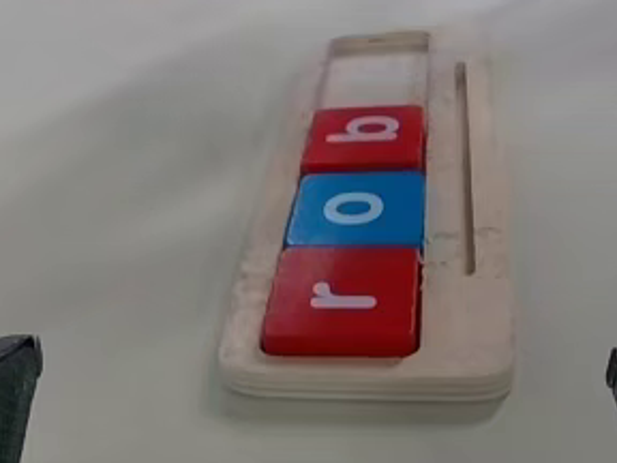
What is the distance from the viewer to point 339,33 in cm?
29.9

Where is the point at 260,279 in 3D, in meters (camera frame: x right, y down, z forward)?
(-0.011, 0.011, 0.183)

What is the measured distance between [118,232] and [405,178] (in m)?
0.075

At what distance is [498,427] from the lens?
0.152m

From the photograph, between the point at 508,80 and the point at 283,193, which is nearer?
the point at 283,193

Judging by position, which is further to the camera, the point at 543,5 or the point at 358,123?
the point at 543,5

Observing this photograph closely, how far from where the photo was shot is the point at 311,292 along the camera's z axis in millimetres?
172

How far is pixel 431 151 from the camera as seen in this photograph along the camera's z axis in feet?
0.717

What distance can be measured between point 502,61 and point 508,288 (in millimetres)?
119

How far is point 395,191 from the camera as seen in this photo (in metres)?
0.198

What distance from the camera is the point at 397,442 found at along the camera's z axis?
0.152 m

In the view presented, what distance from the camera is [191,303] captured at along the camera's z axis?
0.628 ft

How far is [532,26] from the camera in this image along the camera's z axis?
28.7 cm

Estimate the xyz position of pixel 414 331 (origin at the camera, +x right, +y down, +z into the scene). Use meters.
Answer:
(0.020, 0.019, 0.161)

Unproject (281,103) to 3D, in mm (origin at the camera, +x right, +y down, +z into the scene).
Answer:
(-9, -38, 263)

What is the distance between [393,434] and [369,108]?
0.107 metres

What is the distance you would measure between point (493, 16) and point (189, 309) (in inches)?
6.55

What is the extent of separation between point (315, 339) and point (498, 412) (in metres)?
0.037

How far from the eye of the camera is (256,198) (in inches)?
8.76

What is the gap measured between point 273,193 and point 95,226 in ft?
0.159
